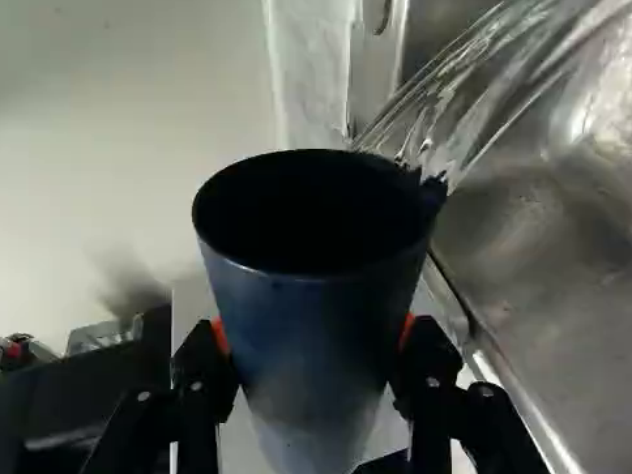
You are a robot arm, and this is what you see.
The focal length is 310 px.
Which is further into the scene, the point at 39,175 or the point at 464,17?
(a) the point at 464,17
(b) the point at 39,175
b
Which one is closer up, the point at 286,21 or the point at 521,286?
(a) the point at 521,286
(b) the point at 286,21
a
How far back from the lens is the point at 214,103?
(a) 29 cm
(b) 42 cm
b
Depth estimate for the point at 251,99, please.
(a) 79 cm
(b) 43 cm
b
Along the viewing direction, how far away is the point at 273,139?
(a) 48 cm
(b) 32 cm
(c) 73 cm
a
